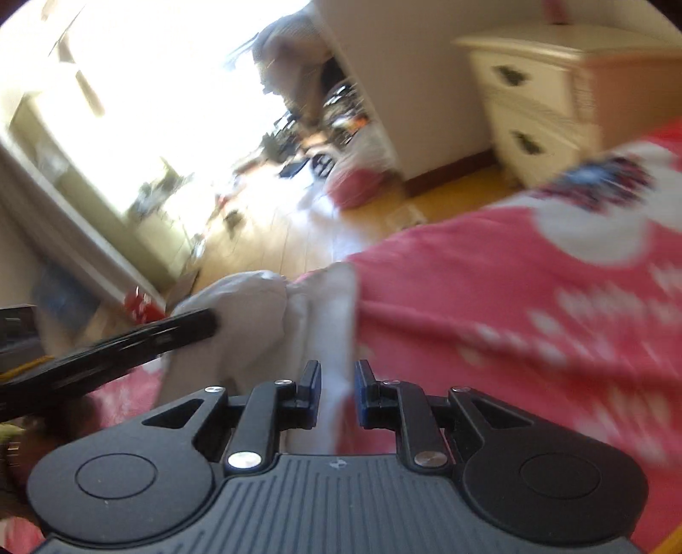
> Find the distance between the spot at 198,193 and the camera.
7.5 feet.
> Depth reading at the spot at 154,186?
5.6 feet.
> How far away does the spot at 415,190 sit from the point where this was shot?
4.0 feet.
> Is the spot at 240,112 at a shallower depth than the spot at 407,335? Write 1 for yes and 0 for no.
0
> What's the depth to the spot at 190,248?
6.9 feet.
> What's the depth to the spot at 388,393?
0.3 feet.
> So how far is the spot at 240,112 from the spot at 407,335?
9.5 feet.
